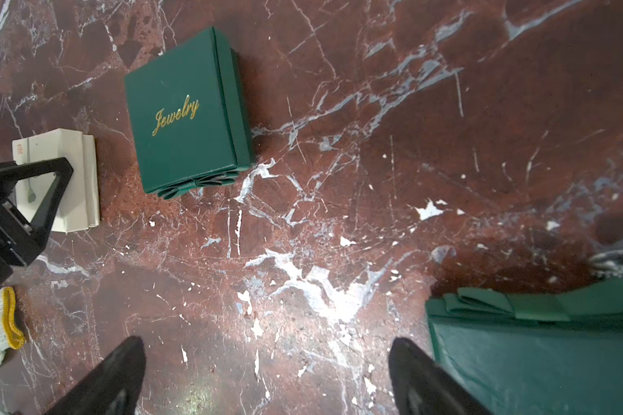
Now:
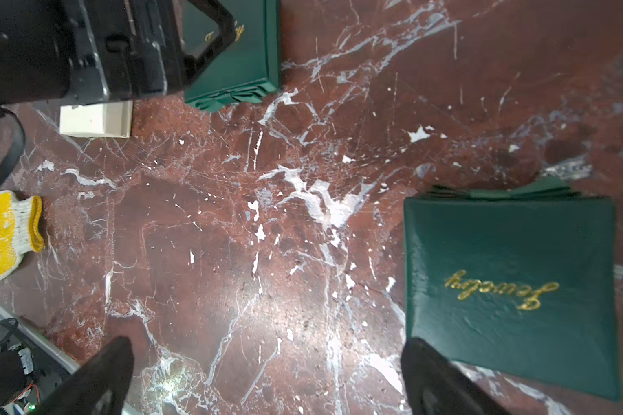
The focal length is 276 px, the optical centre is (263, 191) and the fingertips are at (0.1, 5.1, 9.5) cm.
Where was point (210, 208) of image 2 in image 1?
[196, 299]
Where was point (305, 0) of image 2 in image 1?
[268, 52]
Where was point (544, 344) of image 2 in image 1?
out of view
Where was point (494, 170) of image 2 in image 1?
[531, 252]
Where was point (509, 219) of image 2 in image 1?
[576, 353]
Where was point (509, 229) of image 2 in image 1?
[576, 367]
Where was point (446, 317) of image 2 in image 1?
out of view
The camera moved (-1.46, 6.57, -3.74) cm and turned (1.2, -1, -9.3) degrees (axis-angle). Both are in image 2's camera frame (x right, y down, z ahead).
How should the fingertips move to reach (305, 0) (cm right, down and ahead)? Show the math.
Same point in image 1: (268, 52)
Lens distortion: small, but non-square pixels can throw off triangulation
Depth ≈ 23.3 cm
Right of the camera ≈ 3.6 cm
Down from the camera ≈ -15.0 cm
Offset = (right, down, depth) - fingertips = (3.6, -15.0, 23.3) - (0.1, 5.1, 9.5) = (3.5, -20.1, 13.8) cm
Between the fingers? no
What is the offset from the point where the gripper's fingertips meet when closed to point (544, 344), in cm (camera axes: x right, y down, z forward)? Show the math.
Same point in image 1: out of view, so can't triangulate
Depth ≈ 13.3 cm
Right of the camera ≈ 13.6 cm
Down from the camera ≈ 6.9 cm
Offset = (right, down, depth) - fingertips = (13.6, 6.9, 13.3) - (0.1, 5.1, 9.5) = (13.5, 1.8, 3.8) cm
Between the fingers? no
